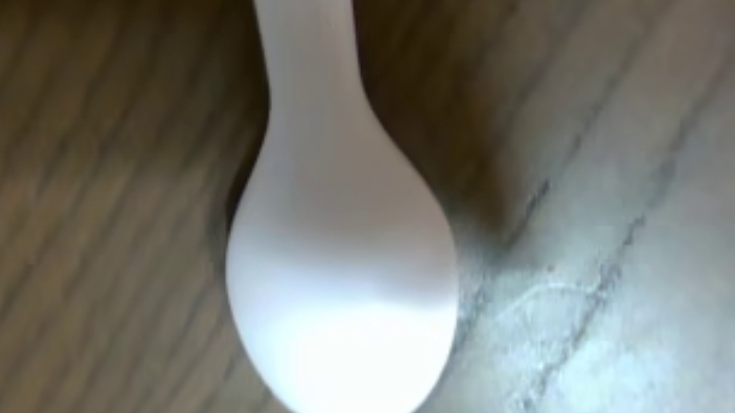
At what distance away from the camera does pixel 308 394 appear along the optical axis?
0.395 ft

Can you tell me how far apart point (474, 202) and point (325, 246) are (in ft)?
0.078

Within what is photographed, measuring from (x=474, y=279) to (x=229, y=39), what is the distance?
0.169 feet

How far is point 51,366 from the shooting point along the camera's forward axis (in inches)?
4.76

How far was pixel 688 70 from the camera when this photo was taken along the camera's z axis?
0.112 metres

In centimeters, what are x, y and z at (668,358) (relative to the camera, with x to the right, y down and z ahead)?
(4.8, 2.5, 13.0)

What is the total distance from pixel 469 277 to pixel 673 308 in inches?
1.30

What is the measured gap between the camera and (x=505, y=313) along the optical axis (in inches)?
4.90

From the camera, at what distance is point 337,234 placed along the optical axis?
4.29 inches

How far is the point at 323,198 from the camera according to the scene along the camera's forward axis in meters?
0.108

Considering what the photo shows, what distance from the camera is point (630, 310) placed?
12.6cm

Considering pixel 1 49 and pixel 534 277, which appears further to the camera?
pixel 534 277

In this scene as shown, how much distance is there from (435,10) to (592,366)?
6.3 cm

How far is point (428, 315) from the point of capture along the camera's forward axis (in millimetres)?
114

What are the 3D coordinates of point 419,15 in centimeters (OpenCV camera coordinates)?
(0.7, -2.5, 10.6)

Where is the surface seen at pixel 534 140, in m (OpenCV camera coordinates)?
(0.023, -0.009, 0.114)

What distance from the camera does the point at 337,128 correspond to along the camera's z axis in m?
0.108

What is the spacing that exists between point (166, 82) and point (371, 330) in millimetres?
46
